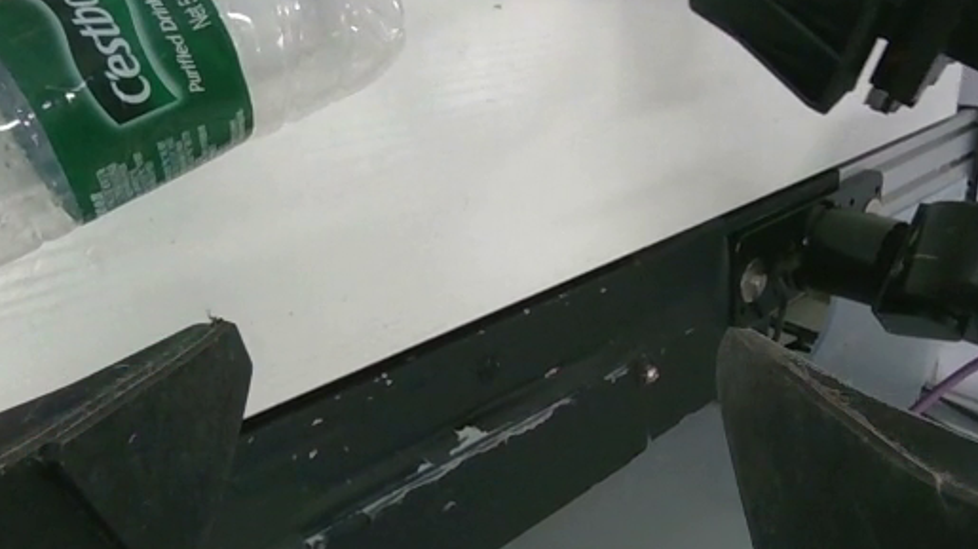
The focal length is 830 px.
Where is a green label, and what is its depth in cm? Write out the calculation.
Location: (105, 37)
Edge pixels: (33, 108), (215, 9)
Size in pixels = √((215 − 33)² + (108 − 9)²) = 207 px
Real size ≈ 5.3 cm
Distance from the camera = focal length × real size / size in pixels = 830 × 5.3 / 207 = 21.3 cm
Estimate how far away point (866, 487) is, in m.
0.088
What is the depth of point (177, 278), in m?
0.299
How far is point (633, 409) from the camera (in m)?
0.505
